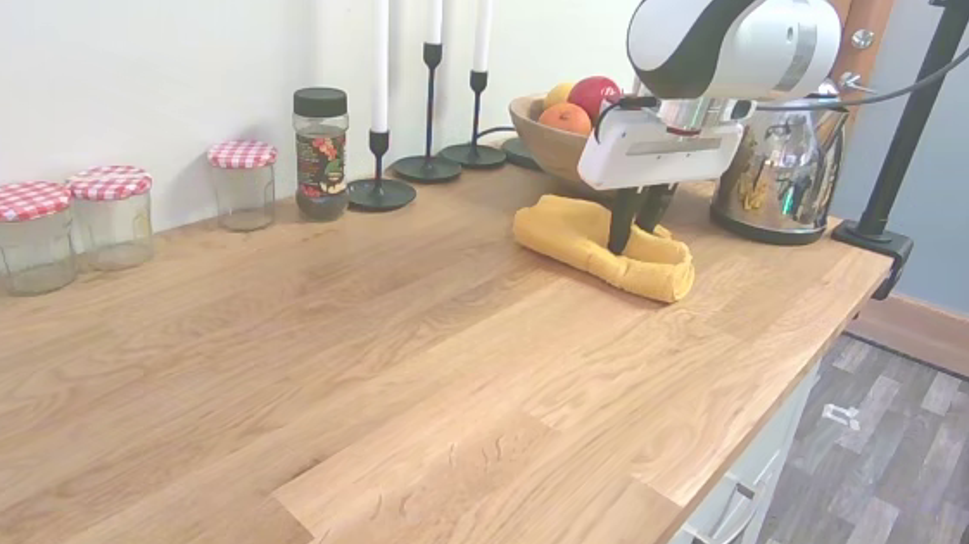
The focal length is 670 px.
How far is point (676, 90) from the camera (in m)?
0.550
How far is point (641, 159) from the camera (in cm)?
70.1
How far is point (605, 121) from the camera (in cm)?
66.8
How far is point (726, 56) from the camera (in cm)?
52.8
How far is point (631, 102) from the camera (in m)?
0.671
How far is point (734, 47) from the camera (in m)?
0.525
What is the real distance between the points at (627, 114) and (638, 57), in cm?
12.2
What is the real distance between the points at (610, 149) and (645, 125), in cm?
4.4
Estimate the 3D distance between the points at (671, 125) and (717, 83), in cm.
14.3
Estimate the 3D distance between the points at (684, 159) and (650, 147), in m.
0.059
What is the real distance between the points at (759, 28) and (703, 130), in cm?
19.8
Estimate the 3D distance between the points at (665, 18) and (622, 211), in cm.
26.5
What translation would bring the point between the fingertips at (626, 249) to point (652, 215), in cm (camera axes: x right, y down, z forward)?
2.3, -4.0, -2.3
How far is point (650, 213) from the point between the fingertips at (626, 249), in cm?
5.2
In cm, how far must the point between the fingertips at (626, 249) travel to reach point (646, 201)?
6.2
